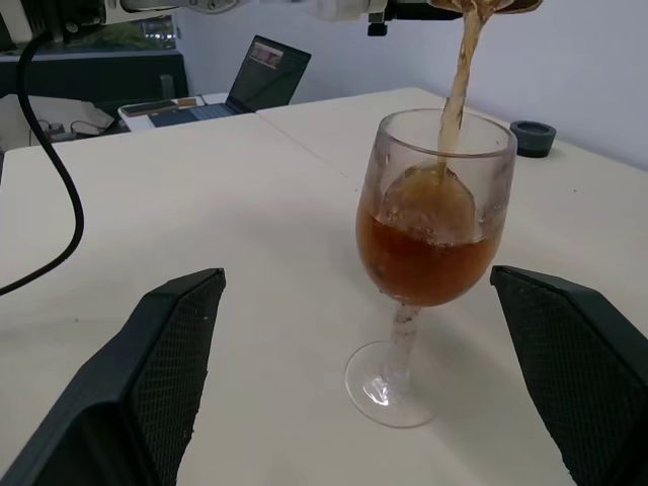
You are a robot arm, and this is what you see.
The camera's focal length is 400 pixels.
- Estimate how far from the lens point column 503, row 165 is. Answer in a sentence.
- In camera coordinates, point column 503, row 165 has a depth of 174 millimetres.
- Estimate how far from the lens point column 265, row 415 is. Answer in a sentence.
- In camera coordinates, point column 265, row 415 has a depth of 245 millimetres.
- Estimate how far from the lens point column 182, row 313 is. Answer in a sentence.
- In camera coordinates, point column 182, row 313 has a depth of 75 millimetres.
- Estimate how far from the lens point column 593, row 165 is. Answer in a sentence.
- In camera coordinates, point column 593, row 165 has a depth of 564 millimetres.
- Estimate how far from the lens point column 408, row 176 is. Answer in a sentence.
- In camera coordinates, point column 408, row 176 has a depth of 174 millimetres.
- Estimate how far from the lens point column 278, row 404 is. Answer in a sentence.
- In camera coordinates, point column 278, row 404 has a depth of 251 millimetres.
